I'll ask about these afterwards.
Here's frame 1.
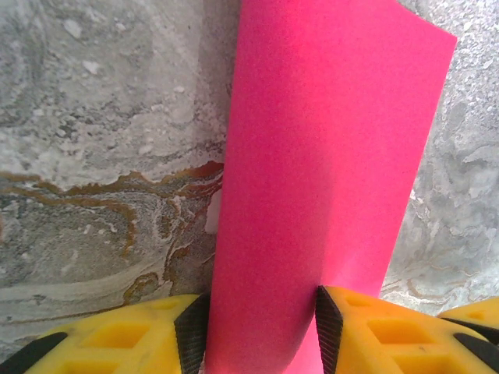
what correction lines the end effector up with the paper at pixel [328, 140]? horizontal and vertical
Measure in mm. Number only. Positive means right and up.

19, 47

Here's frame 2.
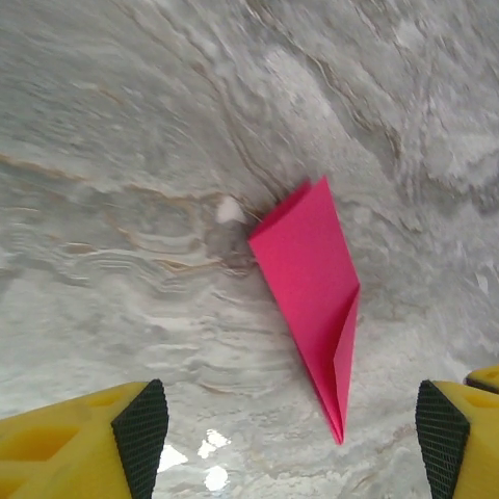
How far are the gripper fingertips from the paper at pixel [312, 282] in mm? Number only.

208

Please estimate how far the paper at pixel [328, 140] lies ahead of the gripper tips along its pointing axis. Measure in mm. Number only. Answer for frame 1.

12

